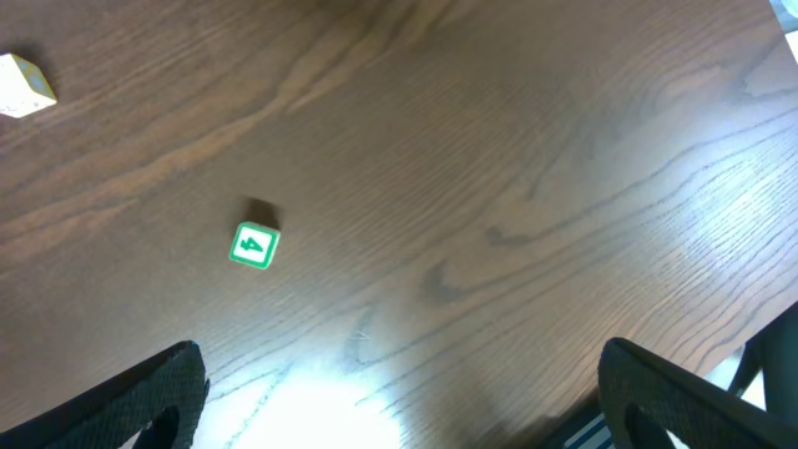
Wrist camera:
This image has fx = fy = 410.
Input: How far would my fingertips travel in a straight line to get to the block located at x=26, y=92? Use inches. Roughly is fine.
Output: Approx. 13in
